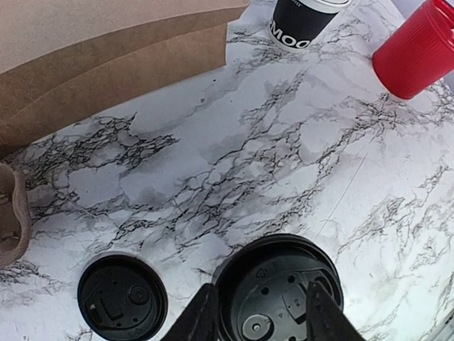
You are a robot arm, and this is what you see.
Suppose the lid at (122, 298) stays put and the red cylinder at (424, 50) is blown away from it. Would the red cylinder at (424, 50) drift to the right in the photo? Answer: Yes
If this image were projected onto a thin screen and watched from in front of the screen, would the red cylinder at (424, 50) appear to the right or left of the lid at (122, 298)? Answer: Right
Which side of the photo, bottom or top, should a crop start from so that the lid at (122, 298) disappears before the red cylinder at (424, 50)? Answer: Bottom
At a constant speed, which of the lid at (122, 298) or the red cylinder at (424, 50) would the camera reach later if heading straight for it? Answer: The red cylinder
